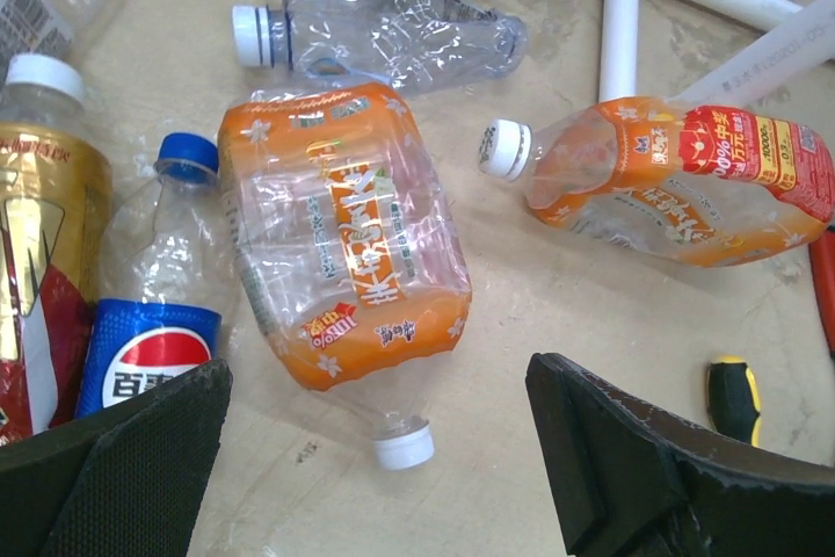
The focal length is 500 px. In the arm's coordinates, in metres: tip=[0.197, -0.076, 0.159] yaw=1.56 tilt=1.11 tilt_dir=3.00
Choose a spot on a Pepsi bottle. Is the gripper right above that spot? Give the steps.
Pepsi bottle: at (165, 255)
Spot straight below the gripper: (343, 379)
Gap right in the picture ≈ -0.087 m
Gap up in the picture ≈ 0.058 m
Picture right, in the arm's axes = (cos(yaw), sin(yaw)) = (cos(1.56), sin(1.56)) = (0.011, 1.000)
Picture up, in the arm's axes = (-sin(yaw), cos(yaw)) = (-1.000, 0.011)
Move = gap right × picture right + gap up × picture up = -0.087 × (0.011, 1.000) + 0.058 × (-1.000, 0.011) = (-0.059, -0.086) m
Goal = tip + move = (0.197, -0.076) + (-0.059, -0.086) = (0.138, -0.162) m
Distance to move = √((-0.059)² + (-0.086)²) = 0.104 m
Lined up (within 0.02 m)? 0.104 ≥ 0.02, so no
